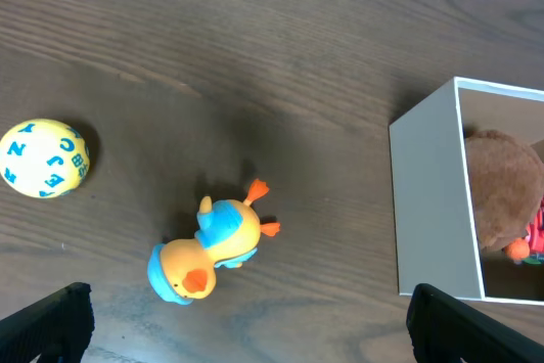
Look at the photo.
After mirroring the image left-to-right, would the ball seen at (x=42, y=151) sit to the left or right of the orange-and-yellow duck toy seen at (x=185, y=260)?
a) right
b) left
a
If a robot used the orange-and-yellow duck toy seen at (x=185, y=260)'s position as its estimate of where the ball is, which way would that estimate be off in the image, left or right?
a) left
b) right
b
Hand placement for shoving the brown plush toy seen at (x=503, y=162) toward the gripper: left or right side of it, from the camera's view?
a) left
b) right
b
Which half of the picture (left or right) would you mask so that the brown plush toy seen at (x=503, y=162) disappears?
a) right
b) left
a
